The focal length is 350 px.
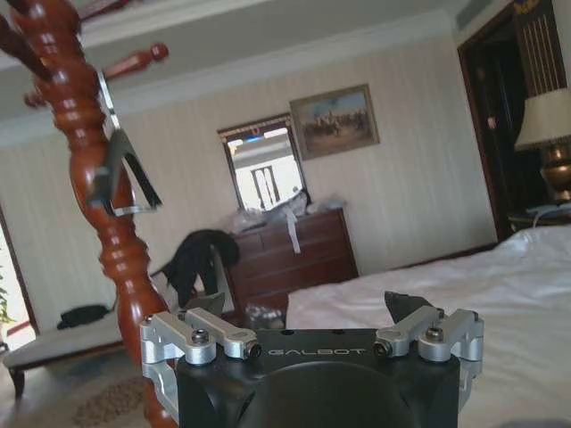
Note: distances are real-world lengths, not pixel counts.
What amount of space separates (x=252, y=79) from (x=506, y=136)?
259.8cm

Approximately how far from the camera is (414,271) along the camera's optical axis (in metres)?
1.615

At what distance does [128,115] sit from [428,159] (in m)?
3.121

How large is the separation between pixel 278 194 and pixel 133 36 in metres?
1.827

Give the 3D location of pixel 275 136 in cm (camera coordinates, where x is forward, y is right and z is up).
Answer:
(354.3, -11.8, 82.5)

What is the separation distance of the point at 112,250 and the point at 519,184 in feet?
12.850

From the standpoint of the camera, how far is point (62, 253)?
3.632m

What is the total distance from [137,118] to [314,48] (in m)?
1.931

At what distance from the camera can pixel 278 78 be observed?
3.561 meters

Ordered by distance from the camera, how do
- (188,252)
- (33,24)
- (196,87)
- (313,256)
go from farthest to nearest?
(196,87)
(313,256)
(188,252)
(33,24)

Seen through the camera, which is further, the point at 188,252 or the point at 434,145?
the point at 434,145

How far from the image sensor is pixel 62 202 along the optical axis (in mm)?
3606

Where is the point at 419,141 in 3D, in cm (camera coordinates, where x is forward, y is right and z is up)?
(361.6, 137.1, 80.0)

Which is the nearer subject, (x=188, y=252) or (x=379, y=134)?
(x=188, y=252)

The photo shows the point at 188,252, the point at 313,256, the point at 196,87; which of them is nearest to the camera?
the point at 188,252

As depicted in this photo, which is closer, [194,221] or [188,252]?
[188,252]

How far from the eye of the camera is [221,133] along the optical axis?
3.513 m

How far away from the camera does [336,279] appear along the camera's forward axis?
318.5cm

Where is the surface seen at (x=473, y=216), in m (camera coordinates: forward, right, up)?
(3.663, 1.953, 0.026)

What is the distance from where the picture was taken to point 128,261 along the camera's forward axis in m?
0.544

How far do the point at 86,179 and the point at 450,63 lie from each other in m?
3.935

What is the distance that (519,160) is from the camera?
343.7 centimetres

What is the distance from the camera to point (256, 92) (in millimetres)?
3566
